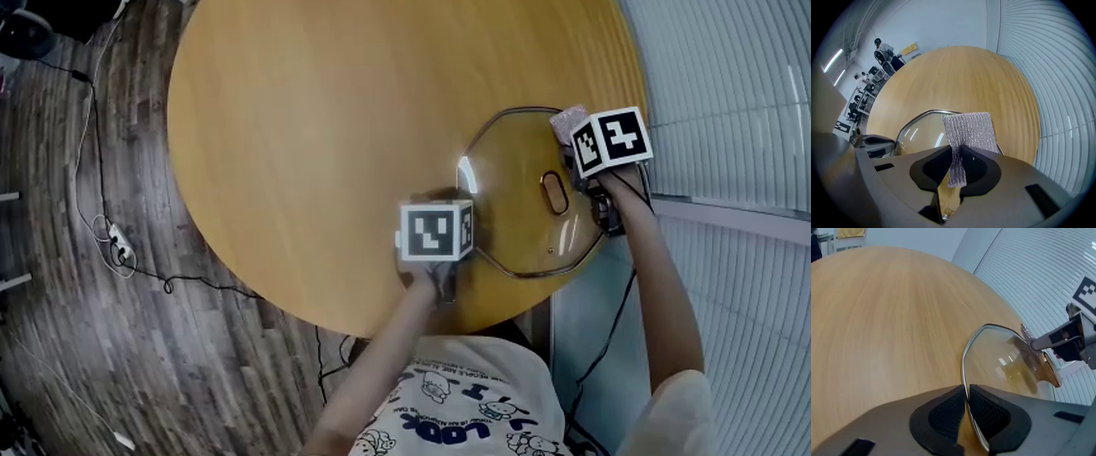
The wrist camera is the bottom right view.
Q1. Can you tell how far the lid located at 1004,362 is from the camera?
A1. About 173 mm.

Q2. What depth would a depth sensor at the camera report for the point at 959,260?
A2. About 1142 mm.

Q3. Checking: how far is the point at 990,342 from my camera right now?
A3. About 197 mm.

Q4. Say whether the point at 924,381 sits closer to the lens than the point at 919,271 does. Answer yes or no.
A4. Yes.

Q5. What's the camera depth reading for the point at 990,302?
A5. About 343 mm.

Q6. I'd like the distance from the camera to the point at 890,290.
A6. About 171 mm.

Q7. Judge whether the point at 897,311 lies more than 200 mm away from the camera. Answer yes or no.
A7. No.

